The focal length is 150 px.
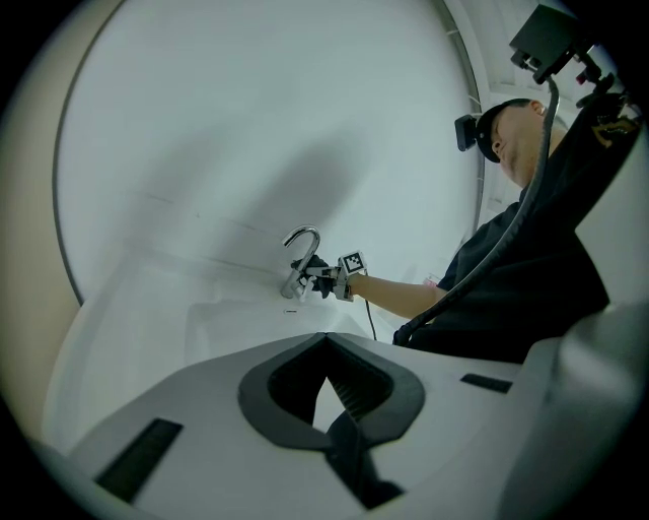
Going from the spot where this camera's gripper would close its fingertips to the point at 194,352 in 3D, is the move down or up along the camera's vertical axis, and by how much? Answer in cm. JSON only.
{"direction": "down", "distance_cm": 14.2}

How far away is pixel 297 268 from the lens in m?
0.495

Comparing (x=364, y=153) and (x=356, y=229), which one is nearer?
(x=364, y=153)

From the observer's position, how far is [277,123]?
0.991ft

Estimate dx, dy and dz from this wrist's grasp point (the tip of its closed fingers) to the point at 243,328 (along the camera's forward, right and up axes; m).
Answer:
(0.249, -0.220, -0.128)

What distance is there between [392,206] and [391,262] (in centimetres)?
38.8

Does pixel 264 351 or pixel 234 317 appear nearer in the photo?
pixel 264 351

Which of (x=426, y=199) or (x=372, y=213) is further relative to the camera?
(x=426, y=199)

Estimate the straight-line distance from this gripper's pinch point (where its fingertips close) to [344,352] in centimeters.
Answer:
3.1

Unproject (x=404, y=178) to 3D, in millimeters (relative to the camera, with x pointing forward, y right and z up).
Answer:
(637, 387, 397)

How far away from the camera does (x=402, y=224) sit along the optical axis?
2.660 feet

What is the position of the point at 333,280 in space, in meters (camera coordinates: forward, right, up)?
(0.484, 0.029, -0.066)

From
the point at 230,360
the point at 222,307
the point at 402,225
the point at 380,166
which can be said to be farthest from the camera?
the point at 402,225

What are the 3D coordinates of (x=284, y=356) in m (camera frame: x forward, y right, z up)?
(0.068, -0.020, -0.049)

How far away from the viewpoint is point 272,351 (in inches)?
2.89

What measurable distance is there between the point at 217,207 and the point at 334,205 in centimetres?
36.5

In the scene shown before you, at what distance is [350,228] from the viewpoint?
612mm

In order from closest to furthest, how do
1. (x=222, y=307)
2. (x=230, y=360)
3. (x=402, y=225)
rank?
(x=230, y=360), (x=222, y=307), (x=402, y=225)

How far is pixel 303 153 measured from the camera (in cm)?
37.9

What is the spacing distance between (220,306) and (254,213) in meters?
0.264

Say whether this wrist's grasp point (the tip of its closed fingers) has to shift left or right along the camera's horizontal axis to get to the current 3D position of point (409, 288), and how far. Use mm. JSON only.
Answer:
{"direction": "right", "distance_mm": 235}

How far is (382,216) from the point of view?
68.7 cm

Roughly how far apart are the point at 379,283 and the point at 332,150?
17.05 inches

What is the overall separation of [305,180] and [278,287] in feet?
1.212

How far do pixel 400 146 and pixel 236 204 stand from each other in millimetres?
681

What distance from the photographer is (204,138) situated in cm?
23.9

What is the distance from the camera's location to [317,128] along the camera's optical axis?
0.357 meters
